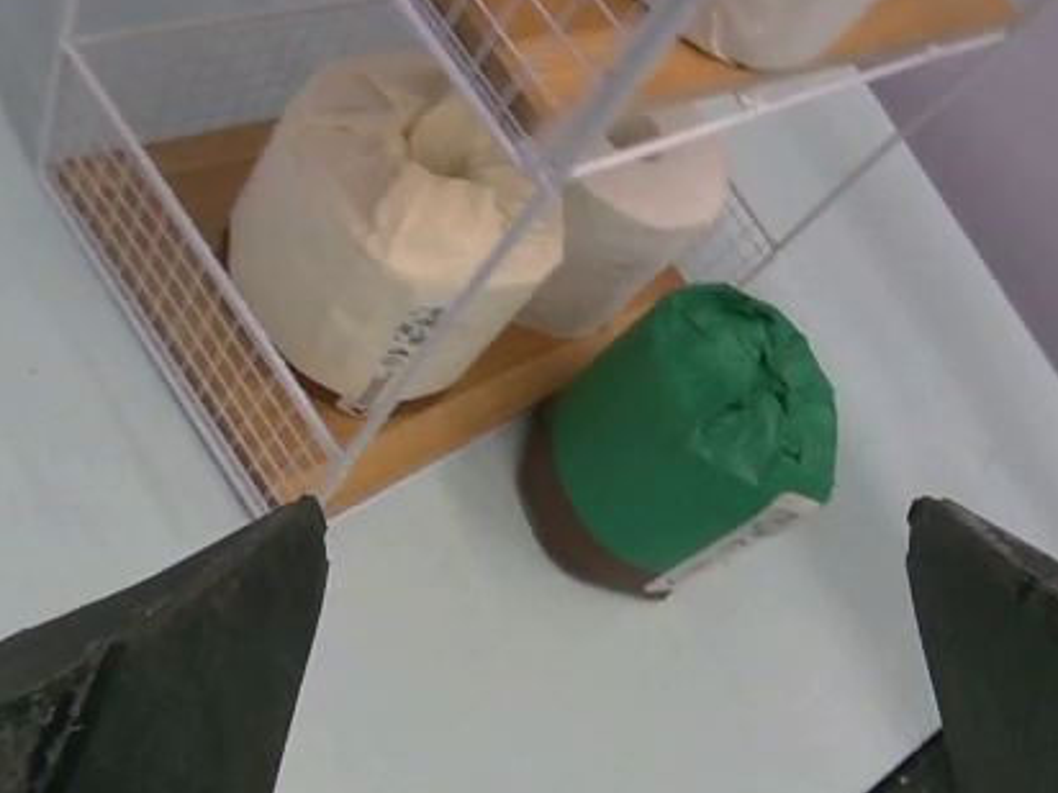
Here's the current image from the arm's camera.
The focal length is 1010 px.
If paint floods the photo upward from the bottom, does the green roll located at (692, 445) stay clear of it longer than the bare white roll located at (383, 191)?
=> no
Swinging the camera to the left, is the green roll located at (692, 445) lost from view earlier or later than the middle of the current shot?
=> earlier
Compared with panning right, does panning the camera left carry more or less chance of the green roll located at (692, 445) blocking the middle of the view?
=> less
